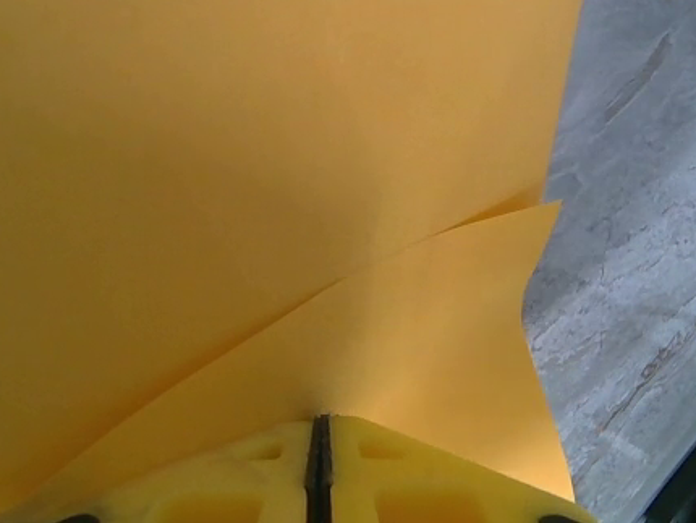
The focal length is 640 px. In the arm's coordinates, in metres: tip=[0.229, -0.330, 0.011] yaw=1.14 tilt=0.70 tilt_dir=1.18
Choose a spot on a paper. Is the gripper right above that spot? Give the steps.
Paper: at (186, 115)
Going straight down, the gripper lands at: (310, 446)
Error right in the image ≈ -0.016 m
Error up in the image ≈ 0.053 m
Image right, in the arm's axes = (cos(yaw), sin(yaw)) = (cos(1.14), sin(1.14)) = (0.418, 0.909)
Image up, in the arm's axes = (-sin(yaw), cos(yaw)) = (-0.909, 0.418)
Move = error right × image right + error up × image up = -0.016 × (0.418, 0.909) + 0.053 × (-0.909, 0.418) = (-0.055, 0.008) m
Goal = tip + move = (0.229, -0.330) + (-0.055, 0.008) = (0.174, -0.322) m
Length of the move = √((-0.055)² + 0.008²) = 0.056 m
Lined up (within 0.02 m)? 0.056 ≥ 0.02, so no
